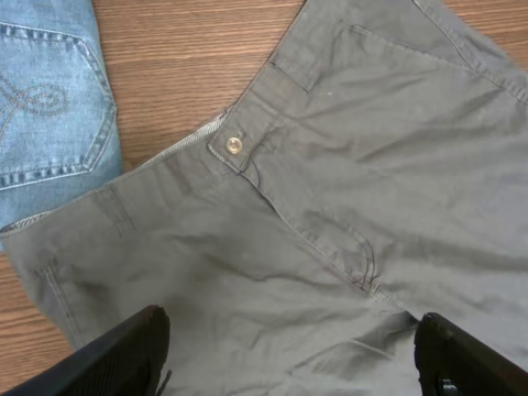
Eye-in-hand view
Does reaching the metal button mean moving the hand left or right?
Left

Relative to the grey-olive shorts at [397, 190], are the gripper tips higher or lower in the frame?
Lower

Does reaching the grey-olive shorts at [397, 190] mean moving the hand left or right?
Right

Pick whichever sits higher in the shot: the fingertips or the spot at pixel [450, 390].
The fingertips

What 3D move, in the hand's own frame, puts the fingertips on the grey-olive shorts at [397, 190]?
Right 10.9 cm, down 8.7 cm, forward 27.4 cm

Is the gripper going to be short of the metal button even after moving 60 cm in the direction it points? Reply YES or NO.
NO

